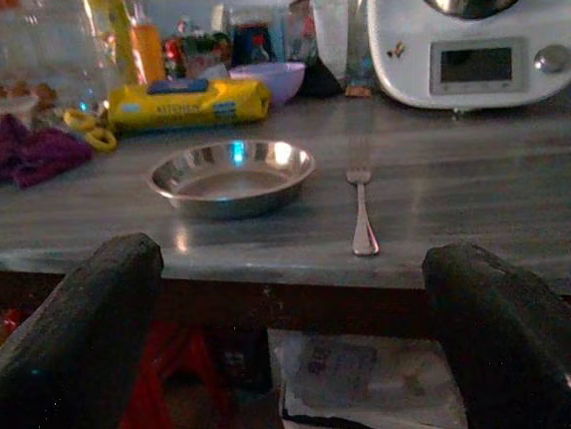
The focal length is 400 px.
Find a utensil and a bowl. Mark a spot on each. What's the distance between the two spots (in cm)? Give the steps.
Utensil: pixel (237, 179), depth ~ 38.5 cm
Bowl: pixel (286, 85), depth ~ 68.6 cm
Gap across the image ~ 21.5 cm
Depth gap = 68.6 - 38.5 = 30.1 cm
Straight-line distance = sqrt(gap across the image**2 + depth gap**2) = sqrt(21.5**2 + 30.1**2) = 37.0 cm
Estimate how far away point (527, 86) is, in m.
0.526
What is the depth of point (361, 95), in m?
0.716
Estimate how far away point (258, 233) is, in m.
0.310
